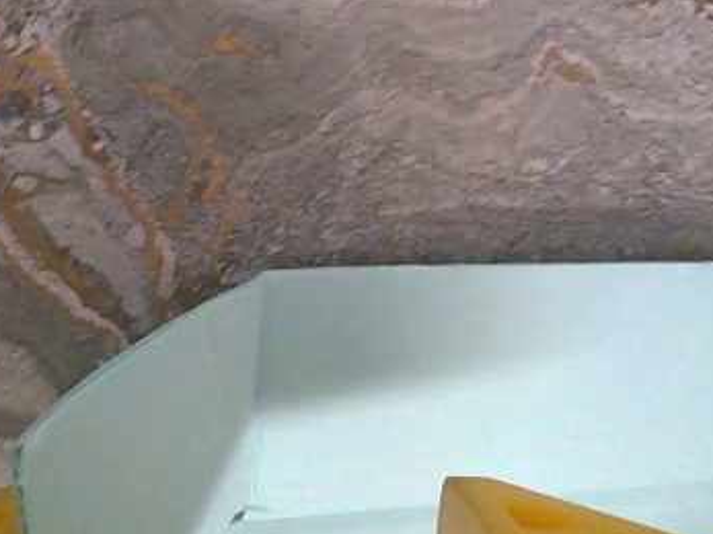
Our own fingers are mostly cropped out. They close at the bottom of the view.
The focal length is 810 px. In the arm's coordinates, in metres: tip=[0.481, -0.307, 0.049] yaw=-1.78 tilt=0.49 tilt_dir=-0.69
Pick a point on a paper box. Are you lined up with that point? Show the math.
Paper box: pixel (237, 483)
Spot straight below the gripper: (225, 478)
Error right in the image ~ 0.003 m
Error up in the image ~ -0.003 m
Image right, in the arm's axes = (cos(yaw), sin(yaw)) = (cos(-1.78), sin(-1.78)) = (-0.208, -0.978)
Image up, in the arm's axes = (-sin(yaw), cos(yaw)) = (0.978, -0.208)
Move = error right * image right + error up * image up = 0.003 * (-0.208, -0.978) + (-0.003) * (0.978, -0.208) = (-0.004, -0.002) m
Goal = tip + move = (0.481, -0.307) + (-0.004, -0.002) = (0.477, -0.309) m
Length of the move = sqrt((-0.004)**2 + (-0.002)**2) = 0.004 m
Lined up (within 0.02 m)? 0.004 < 0.02, so yes
